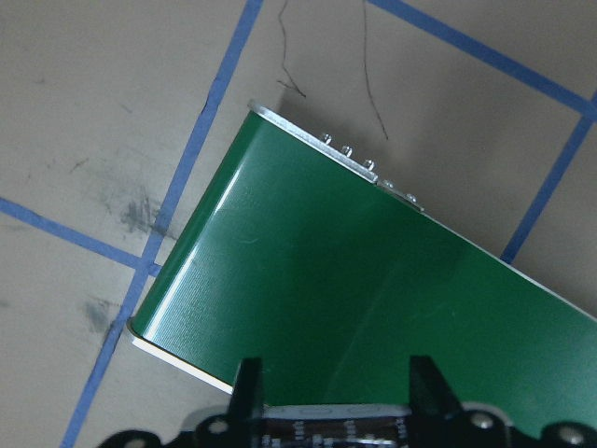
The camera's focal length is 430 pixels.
Prompt: Could you estimate how far the spot at (542, 196) is from the camera? Answer in cm. Round it.
Response: 31

Prompt: How distant is the spot at (308, 111) from the spot at (398, 283)? Answer in cm. Round it.
Response: 13

Prompt: Of the spot at (398, 283) and the spot at (308, 111), which has the smaller depth?
Response: spot at (398, 283)

Prompt: How far away from the viewer does the spot at (247, 348) sit? Answer in cm. Round it.
Response: 26

Prompt: Looking at this photo, what's the depth of the spot at (40, 133)? Answer in cm. Round it.
Response: 31

Prompt: What's the 3D distance the spot at (247, 348) to the spot at (542, 196)? Answer in cm. Round it.
Response: 24

